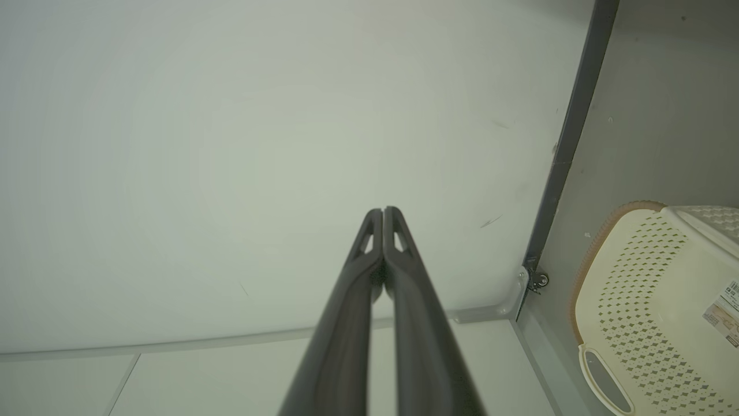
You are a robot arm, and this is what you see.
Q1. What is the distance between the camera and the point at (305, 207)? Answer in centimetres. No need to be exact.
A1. 64 centimetres

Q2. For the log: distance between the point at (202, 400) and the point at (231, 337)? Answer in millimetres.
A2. 179 millimetres

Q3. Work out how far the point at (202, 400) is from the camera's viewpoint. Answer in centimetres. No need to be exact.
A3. 74 centimetres

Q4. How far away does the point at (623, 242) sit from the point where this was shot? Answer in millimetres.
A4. 388 millimetres

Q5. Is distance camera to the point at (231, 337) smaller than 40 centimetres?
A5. no

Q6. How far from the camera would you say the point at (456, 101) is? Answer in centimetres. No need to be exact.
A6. 53 centimetres

